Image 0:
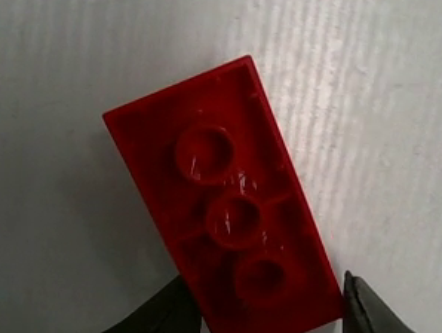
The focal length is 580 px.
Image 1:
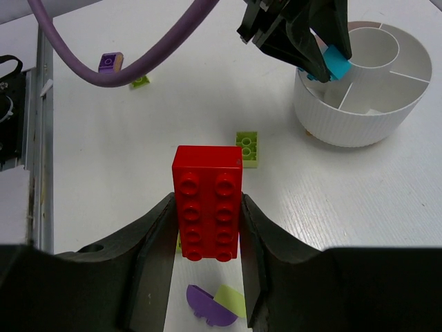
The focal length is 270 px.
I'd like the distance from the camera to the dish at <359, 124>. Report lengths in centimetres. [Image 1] Estimated at 30.4 centimetres.
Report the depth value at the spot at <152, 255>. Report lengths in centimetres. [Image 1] Close to 8.8 centimetres.
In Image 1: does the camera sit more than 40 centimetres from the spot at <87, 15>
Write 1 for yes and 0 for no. 1
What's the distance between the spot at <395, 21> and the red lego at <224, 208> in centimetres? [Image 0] My estimate is 6.7 centimetres.
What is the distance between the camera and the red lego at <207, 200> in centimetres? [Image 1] 12.8 centimetres or so.
